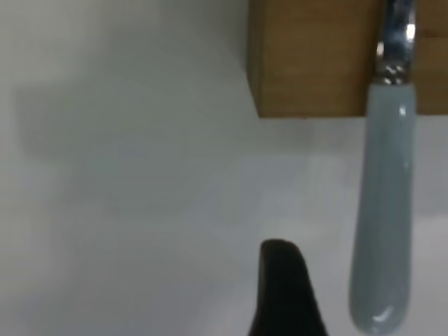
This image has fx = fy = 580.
physical length of the handle at x=382, y=248	5.5 centimetres
